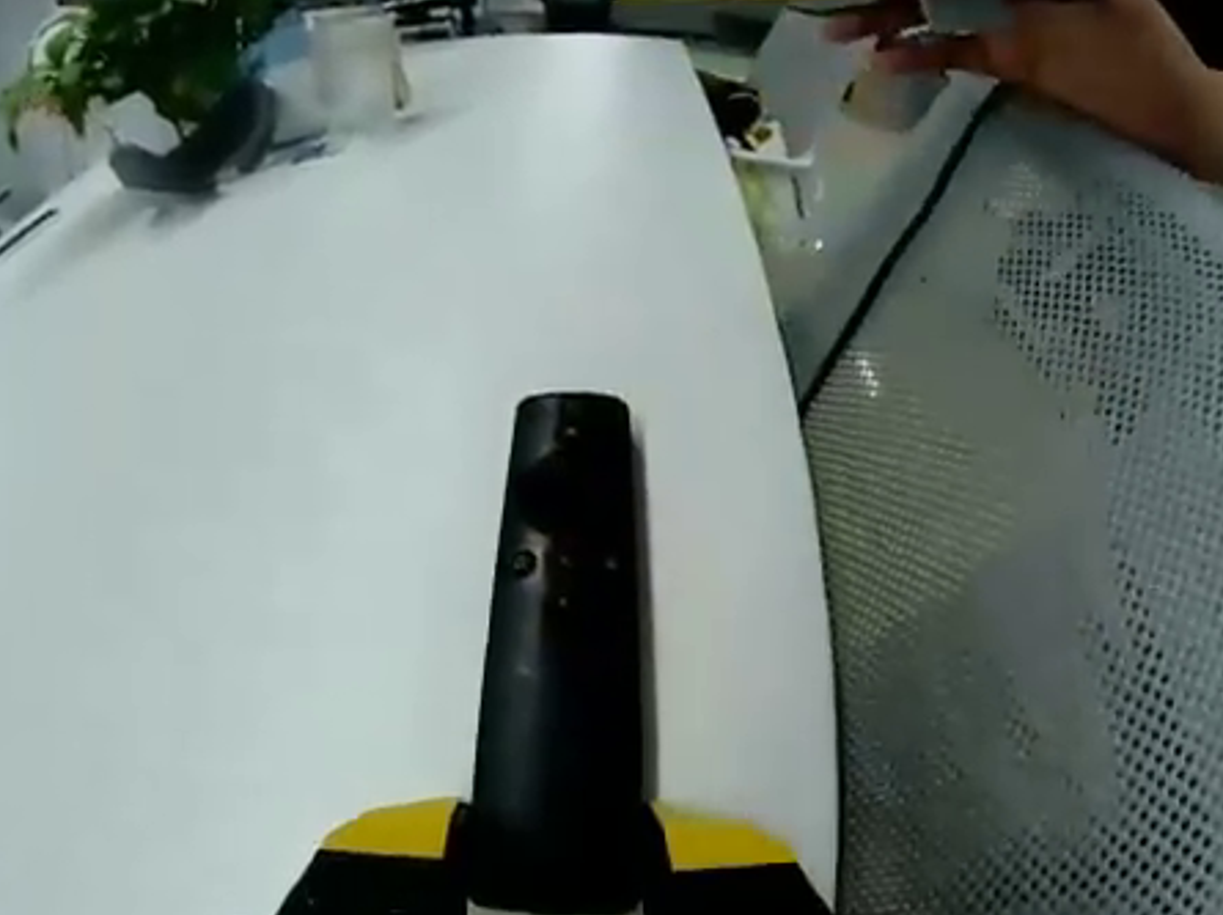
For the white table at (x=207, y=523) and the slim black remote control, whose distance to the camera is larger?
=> white table
